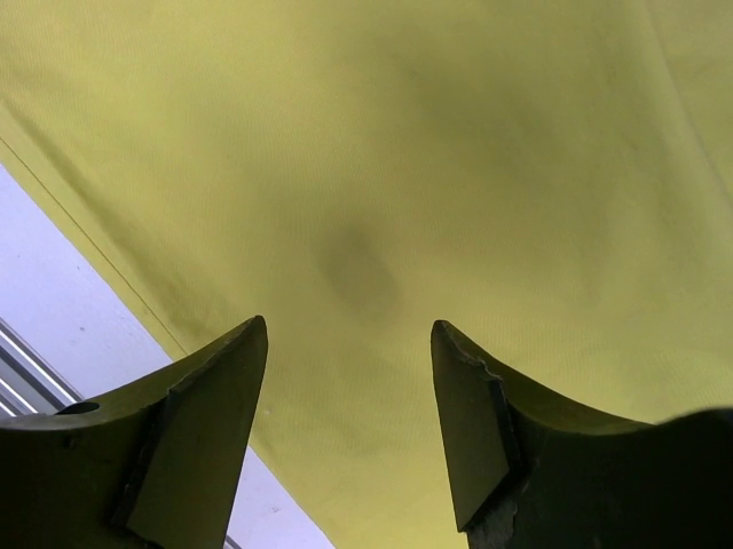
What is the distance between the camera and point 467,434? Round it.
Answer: approximately 4 in
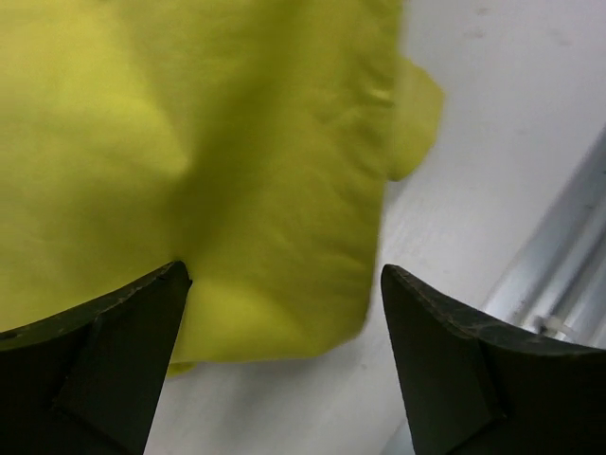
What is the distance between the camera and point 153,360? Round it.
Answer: approximately 5 in
